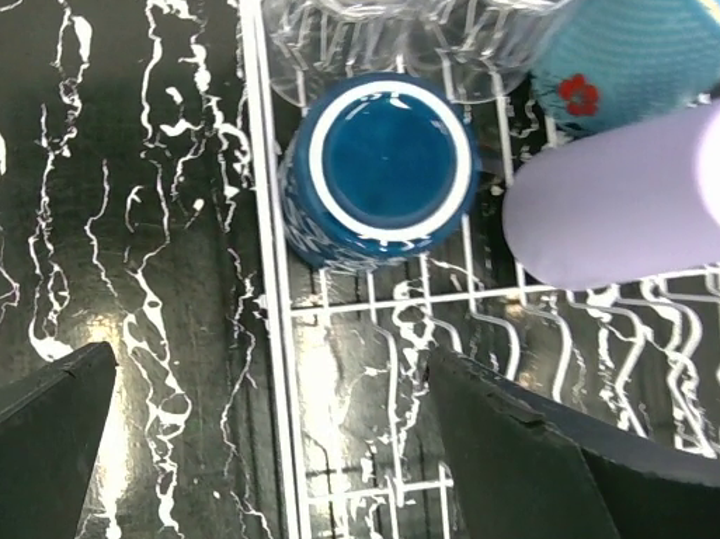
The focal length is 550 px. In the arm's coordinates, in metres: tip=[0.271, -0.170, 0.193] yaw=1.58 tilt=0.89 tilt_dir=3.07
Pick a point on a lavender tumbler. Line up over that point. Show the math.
Lavender tumbler: at (619, 205)
Going straight down, the gripper lands at: (244, 323)
Gap right in the image ≈ 0.161 m
Gap up in the image ≈ 0.059 m
Image right, in the arm's axes = (cos(yaw), sin(yaw)) = (cos(1.58), sin(1.58)) = (-0.009, 1.000)
Image up, in the arm's axes = (-sin(yaw), cos(yaw)) = (-1.000, -0.009)
Move = gap right × image right + gap up × image up = 0.161 × (-0.009, 1.000) + 0.059 × (-1.000, -0.009) = (-0.060, 0.160) m
New position = tip + move = (0.271, -0.170) + (-0.060, 0.160) = (0.211, -0.010) m
Distance to move = √((-0.060)² + 0.160²) = 0.171 m
Lined up already (within 0.02 m)? 0.171 ≥ 0.02, so no
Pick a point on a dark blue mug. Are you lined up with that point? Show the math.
Dark blue mug: at (379, 170)
Going straight down, the gripper lands at: (244, 323)
Gap right in the image ≈ 0.053 m
Gap up in the image ≈ 0.072 m
Image right, in the arm's axes = (cos(yaw), sin(yaw)) = (cos(1.58), sin(1.58)) = (-0.009, 1.000)
Image up, in the arm's axes = (-sin(yaw), cos(yaw)) = (-1.000, -0.009)
Move = gap right × image right + gap up × image up = 0.053 × (-0.009, 1.000) + 0.072 × (-1.000, -0.009) = (-0.072, 0.052) m
New position = tip + move = (0.271, -0.170) + (-0.072, 0.052) = (0.199, -0.118) m
Distance to move = √((-0.072)² + 0.052²) = 0.089 m
Lined up (within 0.02 m)? 0.089 ≥ 0.02, so no
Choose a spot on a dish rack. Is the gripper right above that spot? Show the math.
Dish rack: at (619, 353)
Going straight down, the gripper lands at: (244, 323)
Gap right in the image ≈ 0.245 m
Gap up in the image ≈ -0.017 m
Image right, in the arm's axes = (cos(yaw), sin(yaw)) = (cos(1.58), sin(1.58)) = (-0.009, 1.000)
Image up, in the arm's axes = (-sin(yaw), cos(yaw)) = (-1.000, -0.009)
Move = gap right × image right + gap up × image up = 0.245 × (-0.009, 1.000) + (-0.017) × (-1.000, -0.009) = (0.015, 0.245) m
New position = tip + move = (0.271, -0.170) + (0.015, 0.245) = (0.286, 0.075) m
Distance to move = √(0.015² + 0.245²) = 0.245 m
Lined up (within 0.02 m)? 0.245 ≥ 0.02, so no
